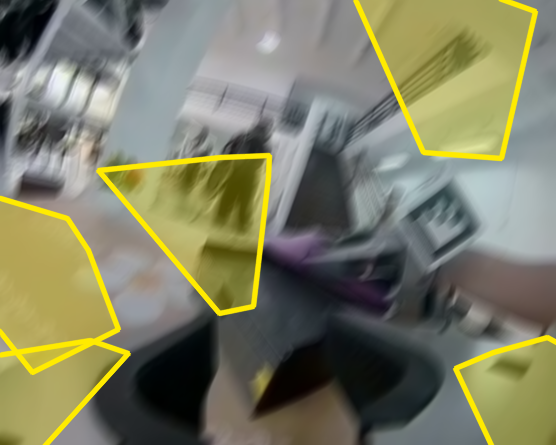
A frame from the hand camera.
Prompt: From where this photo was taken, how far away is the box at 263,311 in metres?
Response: 0.19

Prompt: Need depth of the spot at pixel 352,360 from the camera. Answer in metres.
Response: 0.07

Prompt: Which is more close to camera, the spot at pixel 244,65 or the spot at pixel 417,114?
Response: spot at pixel 417,114

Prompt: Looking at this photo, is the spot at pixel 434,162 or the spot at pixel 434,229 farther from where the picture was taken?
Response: spot at pixel 434,162

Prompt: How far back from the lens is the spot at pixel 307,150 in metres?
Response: 2.84

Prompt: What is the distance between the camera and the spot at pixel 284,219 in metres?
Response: 2.84

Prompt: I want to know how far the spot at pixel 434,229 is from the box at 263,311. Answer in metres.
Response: 0.17

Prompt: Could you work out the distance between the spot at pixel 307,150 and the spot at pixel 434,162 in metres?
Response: 2.58

